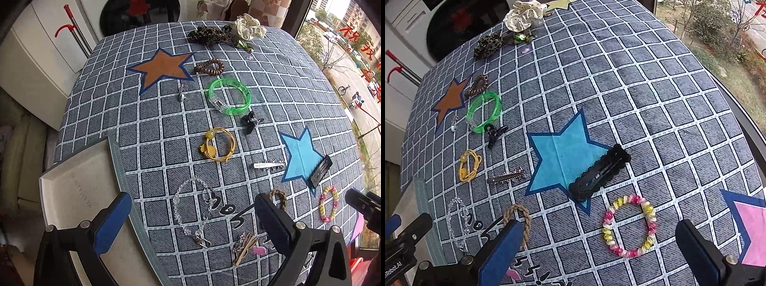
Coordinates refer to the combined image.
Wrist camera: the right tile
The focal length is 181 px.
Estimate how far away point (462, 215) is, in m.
0.22
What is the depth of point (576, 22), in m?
0.30
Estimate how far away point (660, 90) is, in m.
0.24
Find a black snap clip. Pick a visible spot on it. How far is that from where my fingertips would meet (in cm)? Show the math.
Where the fingertips would meet: at (600, 219), depth ≈ 12.9 cm
Black snap clip: at (600, 172), depth ≈ 21.6 cm
Forward = object depth - fingertip depth = 21.6 - 12.9 = 8.7 cm
Right of the fingertips ≈ 0.1 cm
Down from the fingertips ≈ -3.4 cm
Straight-line distance = sqrt(forward^2 + right^2 + down^2) = sqrt(8.7^2 + 0.1^2 + (-3.4)^2) = 9.3 cm
